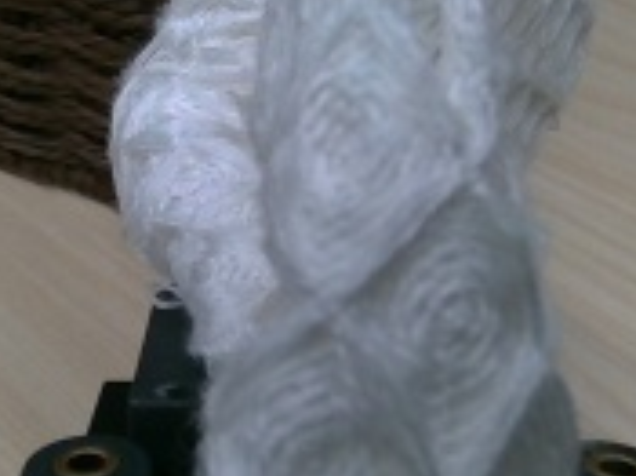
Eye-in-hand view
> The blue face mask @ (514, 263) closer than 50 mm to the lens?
no blue face mask in view
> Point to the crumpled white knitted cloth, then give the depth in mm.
(368, 296), 64 mm
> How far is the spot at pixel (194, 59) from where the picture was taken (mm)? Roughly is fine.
88 mm
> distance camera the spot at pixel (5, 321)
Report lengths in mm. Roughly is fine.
184 mm
